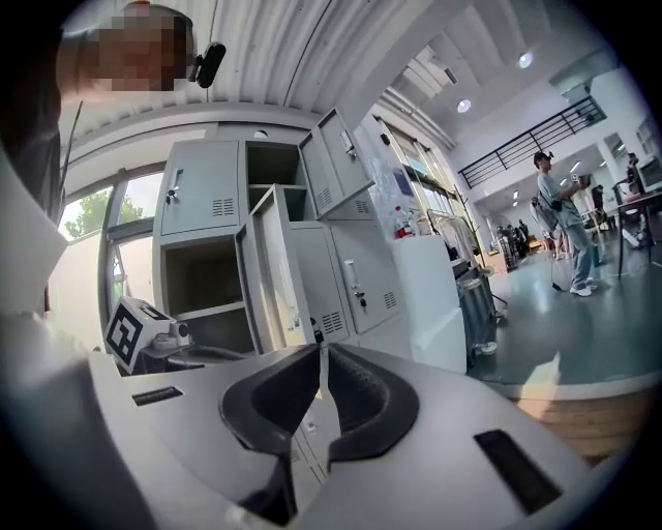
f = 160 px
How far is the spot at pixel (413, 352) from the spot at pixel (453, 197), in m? Roughly 5.058 metres.
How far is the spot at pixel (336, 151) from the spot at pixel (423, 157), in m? Roughly 5.001 metres.
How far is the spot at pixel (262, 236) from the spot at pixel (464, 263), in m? Roughly 1.846 metres.
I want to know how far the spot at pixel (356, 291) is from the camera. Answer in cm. Roughly 58.5 centimetres.
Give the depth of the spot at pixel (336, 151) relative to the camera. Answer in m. Roughly 0.511 metres.
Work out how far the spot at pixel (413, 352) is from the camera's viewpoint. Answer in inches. Roughly 25.9 inches.
